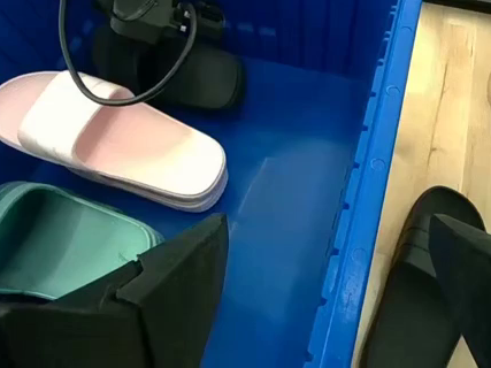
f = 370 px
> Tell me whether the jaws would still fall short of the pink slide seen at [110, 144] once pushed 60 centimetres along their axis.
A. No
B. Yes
A
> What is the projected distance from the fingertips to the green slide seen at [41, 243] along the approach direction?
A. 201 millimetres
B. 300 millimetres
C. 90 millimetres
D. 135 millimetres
A
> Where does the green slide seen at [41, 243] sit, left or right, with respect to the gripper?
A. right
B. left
B
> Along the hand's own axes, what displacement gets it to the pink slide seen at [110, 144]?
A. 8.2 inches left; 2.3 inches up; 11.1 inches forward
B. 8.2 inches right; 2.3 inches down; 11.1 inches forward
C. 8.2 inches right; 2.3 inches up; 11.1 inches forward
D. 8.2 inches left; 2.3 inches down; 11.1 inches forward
D
